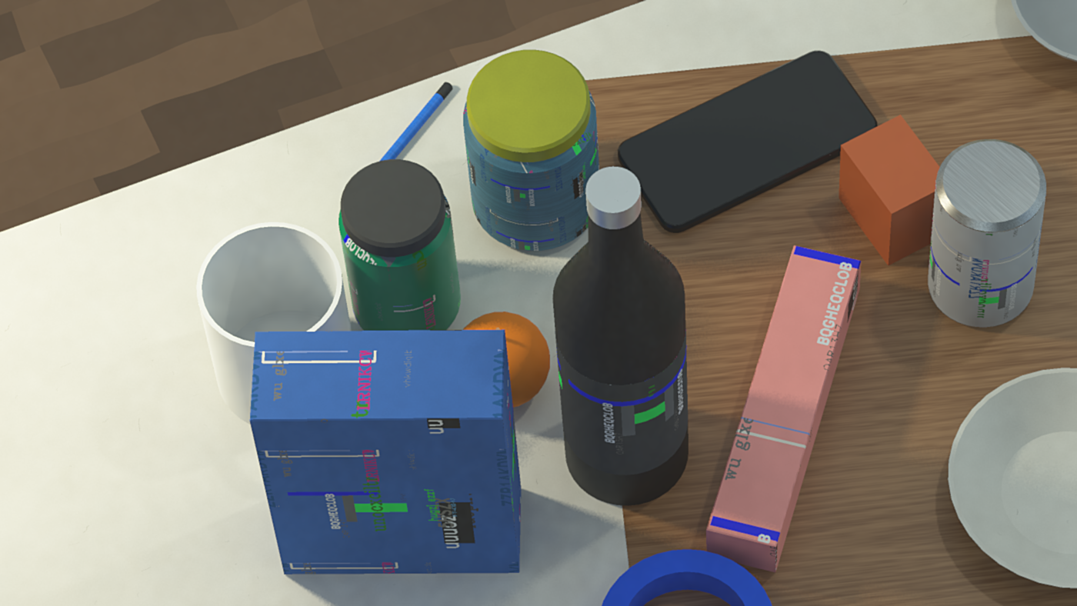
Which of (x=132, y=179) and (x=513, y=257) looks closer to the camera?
(x=513, y=257)

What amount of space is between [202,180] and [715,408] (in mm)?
371

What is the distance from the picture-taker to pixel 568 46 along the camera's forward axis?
2.545 m

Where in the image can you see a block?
[889, 188]

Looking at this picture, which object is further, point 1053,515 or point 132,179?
point 132,179

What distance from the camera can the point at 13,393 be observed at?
2.430m

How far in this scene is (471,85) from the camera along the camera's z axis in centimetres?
239.1

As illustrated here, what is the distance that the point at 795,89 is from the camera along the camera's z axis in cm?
250.9

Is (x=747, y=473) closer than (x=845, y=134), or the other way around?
(x=747, y=473)

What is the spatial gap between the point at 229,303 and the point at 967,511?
0.472 m

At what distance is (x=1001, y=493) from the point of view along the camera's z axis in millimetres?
2358

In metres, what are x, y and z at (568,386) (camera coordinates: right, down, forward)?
(0.018, 0.049, 2.275)

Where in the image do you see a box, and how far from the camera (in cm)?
(388, 451), 221.9 cm

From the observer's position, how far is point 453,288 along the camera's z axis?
7.904ft

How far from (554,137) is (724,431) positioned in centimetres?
21.0

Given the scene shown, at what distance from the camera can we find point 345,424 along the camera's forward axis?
7.192 feet

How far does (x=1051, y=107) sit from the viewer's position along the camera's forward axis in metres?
2.503

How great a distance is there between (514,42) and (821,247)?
123.7 centimetres

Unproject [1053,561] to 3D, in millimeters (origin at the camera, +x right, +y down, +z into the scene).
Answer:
(308, 155, 2328)
